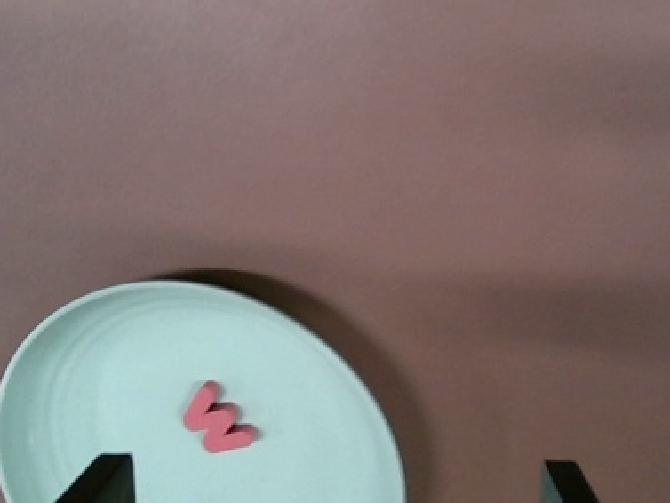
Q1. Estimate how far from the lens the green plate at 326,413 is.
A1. 327 millimetres.

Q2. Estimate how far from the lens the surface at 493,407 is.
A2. 315 millimetres.

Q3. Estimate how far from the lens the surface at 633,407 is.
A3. 301 millimetres.

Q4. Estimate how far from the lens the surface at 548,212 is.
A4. 283 millimetres.

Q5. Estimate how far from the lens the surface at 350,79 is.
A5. 283 millimetres.

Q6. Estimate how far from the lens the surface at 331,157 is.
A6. 295 millimetres.

